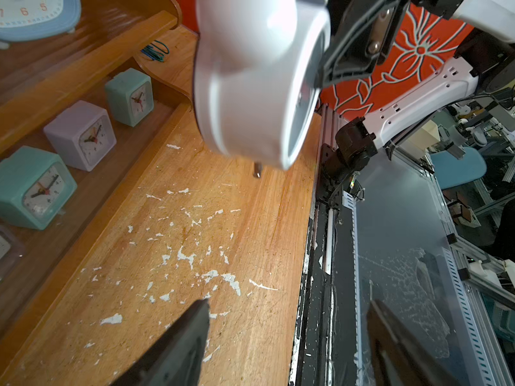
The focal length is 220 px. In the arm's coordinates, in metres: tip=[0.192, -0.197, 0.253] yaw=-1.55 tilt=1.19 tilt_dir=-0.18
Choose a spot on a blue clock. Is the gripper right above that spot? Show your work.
Blue clock: pixel (28, 187)
Going straight down, the gripper lands at: (197, 348)
Error right in the image ≈ -0.193 m
Error up in the image ≈ 0.107 m
Image right, in the arm's axes = (cos(yaw), sin(yaw)) = (cos(-1.55), sin(-1.55)) = (0.021, -1.000)
Image up, in the arm's axes = (-sin(yaw), cos(yaw)) = (1.000, 0.021)
Move = error right × image right + error up × image up = -0.193 × (0.021, -1.000) + 0.107 × (1.000, 0.021) = (0.103, 0.195) m
Target = tip + move = (0.192, -0.197) + (0.103, 0.195) = (0.295, -0.002) m
Distance to move = √(0.103² + 0.195²) = 0.221 m
Lined up (within 0.02 m)? 0.221 ≥ 0.02, so no
